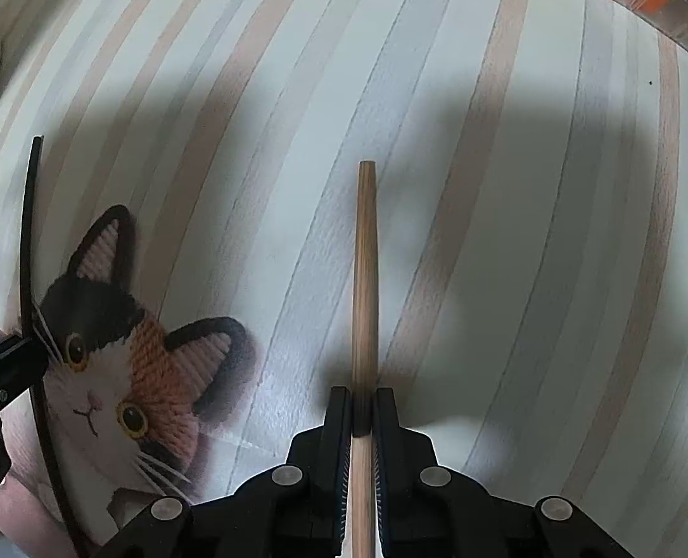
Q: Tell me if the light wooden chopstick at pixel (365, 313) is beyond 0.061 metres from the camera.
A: yes
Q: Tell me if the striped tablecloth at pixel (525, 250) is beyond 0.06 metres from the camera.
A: yes
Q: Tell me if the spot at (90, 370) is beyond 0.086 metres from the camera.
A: yes
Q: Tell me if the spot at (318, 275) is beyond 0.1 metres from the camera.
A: yes
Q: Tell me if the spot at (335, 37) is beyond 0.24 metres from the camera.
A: no
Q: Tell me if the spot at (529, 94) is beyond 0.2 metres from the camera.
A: no
